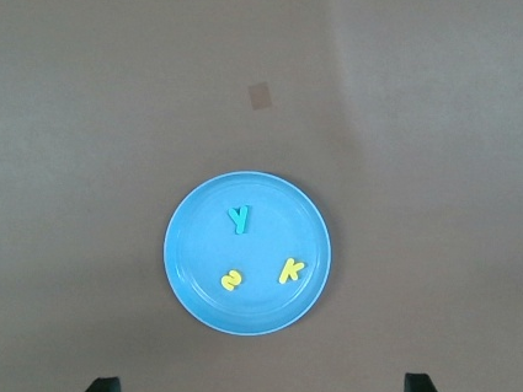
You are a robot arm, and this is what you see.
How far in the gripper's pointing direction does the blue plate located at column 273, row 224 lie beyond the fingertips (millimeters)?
420
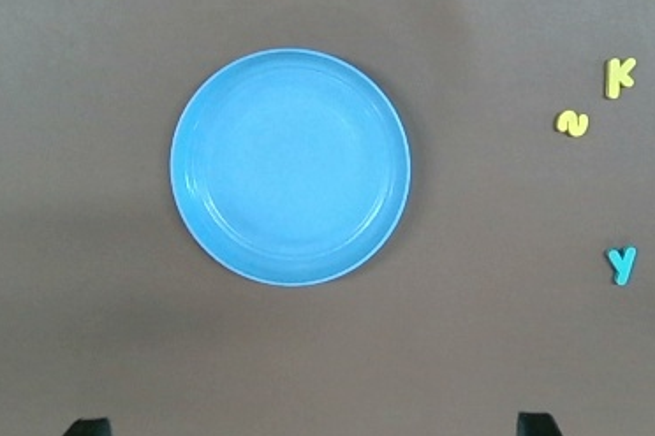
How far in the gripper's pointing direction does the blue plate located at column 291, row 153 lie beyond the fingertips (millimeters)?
421
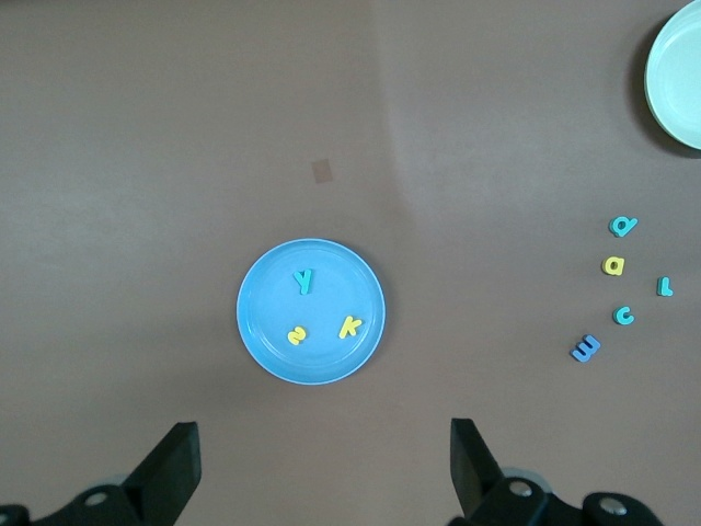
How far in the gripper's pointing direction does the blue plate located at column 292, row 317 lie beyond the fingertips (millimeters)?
419
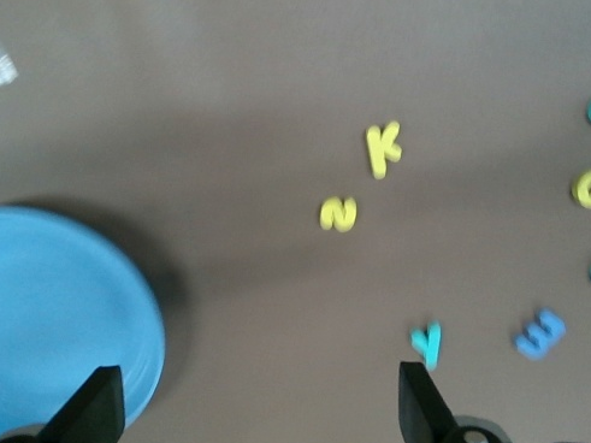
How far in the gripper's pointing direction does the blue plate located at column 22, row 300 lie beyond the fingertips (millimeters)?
177
